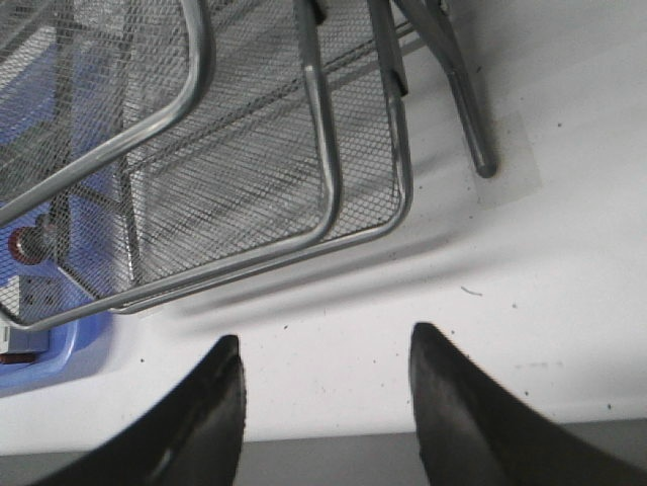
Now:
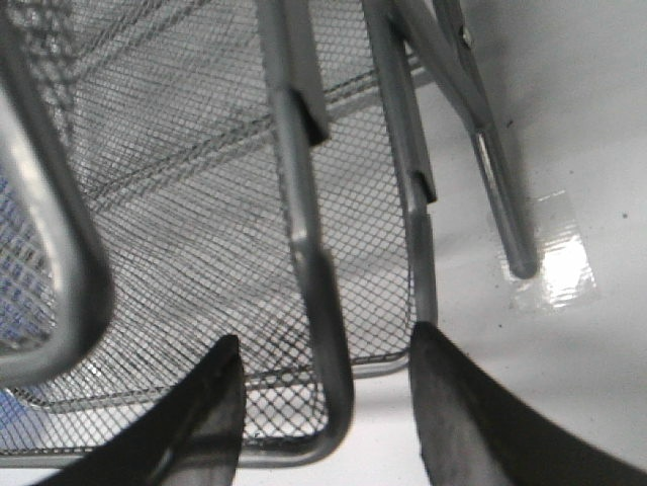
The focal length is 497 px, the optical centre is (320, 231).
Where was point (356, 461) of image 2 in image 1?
[362, 335]
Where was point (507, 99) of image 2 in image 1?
[477, 52]
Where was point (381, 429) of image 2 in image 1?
[382, 308]
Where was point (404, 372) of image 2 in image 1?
[400, 262]
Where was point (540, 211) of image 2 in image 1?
[500, 128]
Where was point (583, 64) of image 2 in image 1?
[530, 21]
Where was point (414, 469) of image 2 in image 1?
[406, 334]
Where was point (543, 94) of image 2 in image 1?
[502, 46]
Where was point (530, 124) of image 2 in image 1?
[493, 68]
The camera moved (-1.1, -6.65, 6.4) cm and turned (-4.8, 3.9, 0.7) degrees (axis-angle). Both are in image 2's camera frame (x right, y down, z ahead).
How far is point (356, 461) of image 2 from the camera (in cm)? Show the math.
Match in image 1: (362, 335)
Lens distortion: small
With the camera's turn undone = (362, 335) rotated by (4.8, -3.9, -0.7) degrees = (329, 292)
Shift in y = 292 - 461 = -169 px
Pixels from centre = 292 - 231 = 61 px
Depth = (focal length * move down - pixels from centre * move ahead) / shift = (497 * (-6.65) - 61 * 6.4) / (-169) = (-3305.05 - 390.4) / (-169) = -3695.45 / (-169) = 21.9 cm
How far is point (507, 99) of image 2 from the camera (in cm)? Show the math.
Match in image 1: (477, 52)
Lens distortion: small
With the camera's turn undone = (477, 52) rotated by (4.8, -3.9, -0.7) degrees = (443, 6)
Shift in y = 6 - 99 = -93 px
Pixels from centre = 6 - 231 = -225 px
Depth = (focal length * move down - pixels from centre * move ahead) / shift = (497 * (-6.65) - (-225) * 6.4) / (-93) = (-3305.05 - (-1440)) / (-93) = -1865.05 / (-93) = 20.1 cm
